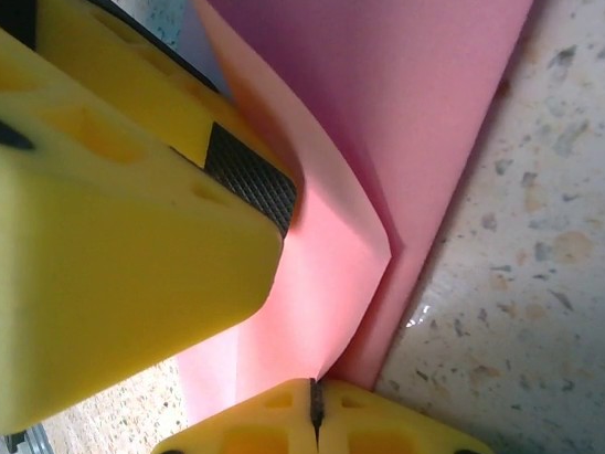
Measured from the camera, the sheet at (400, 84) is 0.072 meters away.
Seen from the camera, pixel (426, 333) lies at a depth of 0.075 meters.
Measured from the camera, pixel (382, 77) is 0.074 meters away.
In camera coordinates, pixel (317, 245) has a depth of 0.087 meters.
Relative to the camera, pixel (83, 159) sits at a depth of 0.045 meters.
